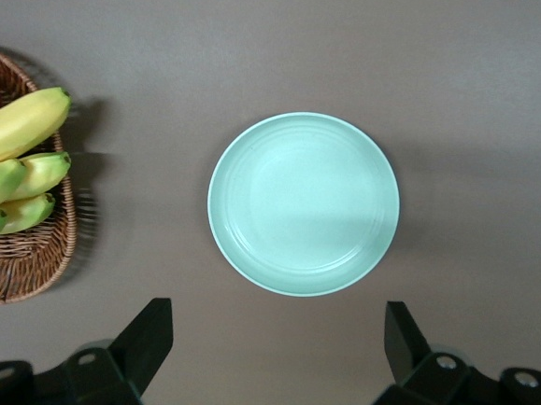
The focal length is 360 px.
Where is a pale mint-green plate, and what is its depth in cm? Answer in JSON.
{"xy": [304, 194], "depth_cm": 39.4}
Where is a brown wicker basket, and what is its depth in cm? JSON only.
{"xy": [35, 255], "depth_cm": 40.9}
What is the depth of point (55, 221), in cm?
39.9
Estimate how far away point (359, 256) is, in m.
0.399
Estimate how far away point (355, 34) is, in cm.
36.1
